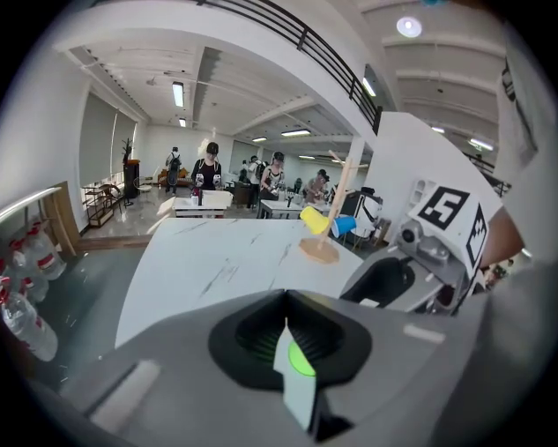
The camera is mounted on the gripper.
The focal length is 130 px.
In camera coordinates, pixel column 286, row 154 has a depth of 538 centimeters.
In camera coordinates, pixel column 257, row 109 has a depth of 292 centimeters.
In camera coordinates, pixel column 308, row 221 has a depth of 43 centimeters.
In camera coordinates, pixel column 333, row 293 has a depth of 30 centimeters.
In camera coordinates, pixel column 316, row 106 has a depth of 225 centimeters.
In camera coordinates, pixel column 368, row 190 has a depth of 298 centimeters.
